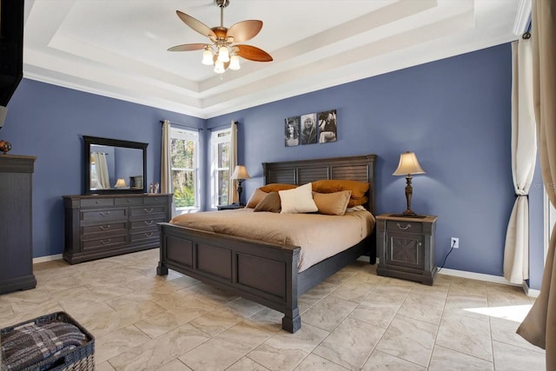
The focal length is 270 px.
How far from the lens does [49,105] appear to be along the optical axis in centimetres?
389

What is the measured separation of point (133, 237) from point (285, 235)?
331 centimetres

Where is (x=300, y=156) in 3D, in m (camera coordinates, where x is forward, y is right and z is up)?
(4.56, 0.38, 0.49)

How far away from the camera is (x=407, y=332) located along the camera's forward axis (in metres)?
1.99

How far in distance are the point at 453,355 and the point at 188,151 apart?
5465 mm

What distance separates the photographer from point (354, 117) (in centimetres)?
395

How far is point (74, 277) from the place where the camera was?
125 inches

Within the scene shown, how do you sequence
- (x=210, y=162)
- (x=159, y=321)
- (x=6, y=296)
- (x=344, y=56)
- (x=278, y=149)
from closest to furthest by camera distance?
(x=159, y=321), (x=6, y=296), (x=344, y=56), (x=278, y=149), (x=210, y=162)

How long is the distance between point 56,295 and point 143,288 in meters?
0.81

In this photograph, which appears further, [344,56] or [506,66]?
[344,56]

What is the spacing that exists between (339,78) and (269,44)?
1129 mm

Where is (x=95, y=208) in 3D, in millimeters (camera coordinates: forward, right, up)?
(3963, -2708, -336)

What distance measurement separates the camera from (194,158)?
5926 millimetres

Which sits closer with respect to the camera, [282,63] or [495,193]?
[495,193]

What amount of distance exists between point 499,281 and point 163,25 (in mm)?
4813

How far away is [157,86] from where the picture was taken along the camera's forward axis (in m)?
4.68

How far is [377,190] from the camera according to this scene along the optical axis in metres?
3.73

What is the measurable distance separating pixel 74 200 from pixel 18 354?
3146 millimetres

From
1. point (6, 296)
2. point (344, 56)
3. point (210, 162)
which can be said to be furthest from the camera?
point (210, 162)

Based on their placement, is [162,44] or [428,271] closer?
[428,271]

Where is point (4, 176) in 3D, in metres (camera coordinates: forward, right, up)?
(2.79, -2.87, 0.09)

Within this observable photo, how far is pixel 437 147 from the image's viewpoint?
326 centimetres

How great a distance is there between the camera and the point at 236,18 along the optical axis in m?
3.09
